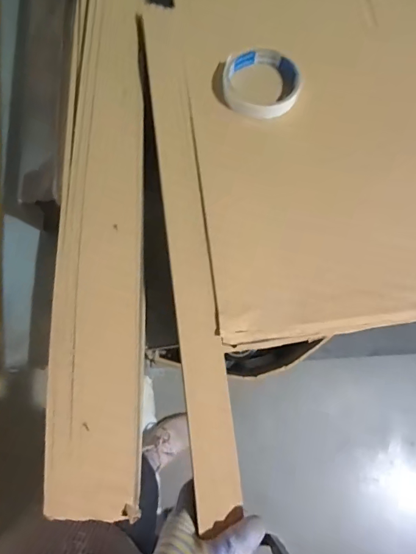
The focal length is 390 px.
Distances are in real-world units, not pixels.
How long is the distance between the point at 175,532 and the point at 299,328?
0.701 ft

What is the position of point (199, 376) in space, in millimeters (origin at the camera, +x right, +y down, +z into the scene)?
(-8, 92, 362)

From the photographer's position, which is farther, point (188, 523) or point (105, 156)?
point (105, 156)

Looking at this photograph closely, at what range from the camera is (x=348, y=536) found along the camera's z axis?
1.250 m

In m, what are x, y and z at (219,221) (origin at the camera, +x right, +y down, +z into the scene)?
(0.012, -0.058, 0.404)

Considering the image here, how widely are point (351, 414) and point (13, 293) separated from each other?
3.797 ft

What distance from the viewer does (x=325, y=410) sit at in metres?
1.281

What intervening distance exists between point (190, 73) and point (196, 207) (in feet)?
0.566

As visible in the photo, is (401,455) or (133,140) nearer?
(133,140)

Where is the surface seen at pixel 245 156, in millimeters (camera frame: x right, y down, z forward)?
(41, -133, 429)

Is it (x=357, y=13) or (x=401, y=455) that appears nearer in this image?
(x=357, y=13)

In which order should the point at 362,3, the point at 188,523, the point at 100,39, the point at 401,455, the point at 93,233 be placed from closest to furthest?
1. the point at 188,523
2. the point at 93,233
3. the point at 100,39
4. the point at 362,3
5. the point at 401,455

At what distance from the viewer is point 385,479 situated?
1.232 meters

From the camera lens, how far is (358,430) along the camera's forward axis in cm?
126.4

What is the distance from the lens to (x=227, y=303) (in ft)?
1.253

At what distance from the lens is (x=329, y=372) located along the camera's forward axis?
1268 millimetres

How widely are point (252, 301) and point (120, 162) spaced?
204 millimetres

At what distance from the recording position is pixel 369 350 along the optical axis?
4.006 ft

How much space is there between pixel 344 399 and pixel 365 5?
3.529 ft

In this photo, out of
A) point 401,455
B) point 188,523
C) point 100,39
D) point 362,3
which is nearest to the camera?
point 188,523

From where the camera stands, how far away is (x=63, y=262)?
0.380 metres

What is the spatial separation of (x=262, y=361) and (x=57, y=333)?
67.0 centimetres

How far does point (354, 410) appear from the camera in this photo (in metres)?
1.263
